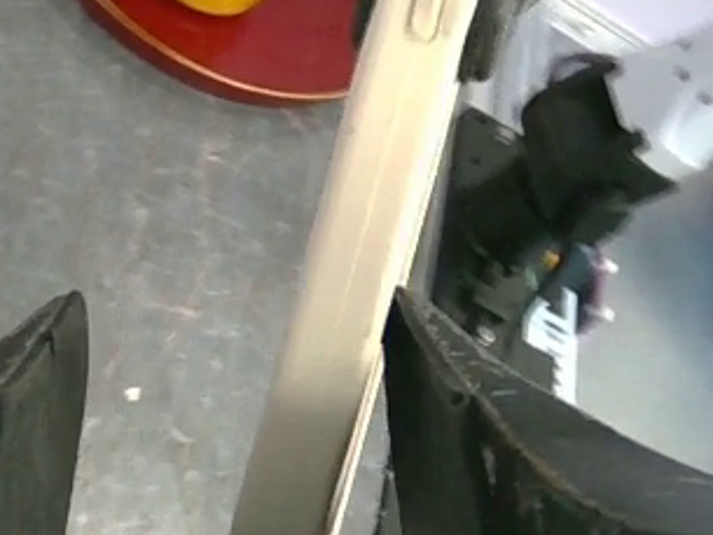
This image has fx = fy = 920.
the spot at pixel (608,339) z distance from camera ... 670 millimeters.
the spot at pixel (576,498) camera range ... 74 millimeters.
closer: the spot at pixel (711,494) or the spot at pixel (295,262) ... The spot at pixel (711,494).
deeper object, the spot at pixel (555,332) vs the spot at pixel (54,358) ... The spot at pixel (555,332).
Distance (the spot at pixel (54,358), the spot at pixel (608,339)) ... 598 millimeters.
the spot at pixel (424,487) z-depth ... 110 millimeters.
